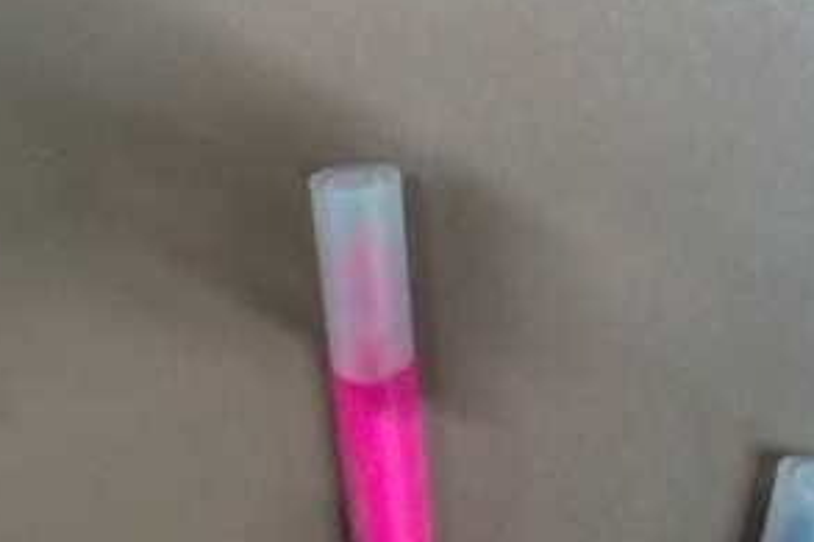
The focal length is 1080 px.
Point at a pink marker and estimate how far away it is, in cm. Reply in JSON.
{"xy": [359, 218], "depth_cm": 18.2}
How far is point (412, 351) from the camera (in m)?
0.197
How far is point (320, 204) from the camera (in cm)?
18.3
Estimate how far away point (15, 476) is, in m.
0.214
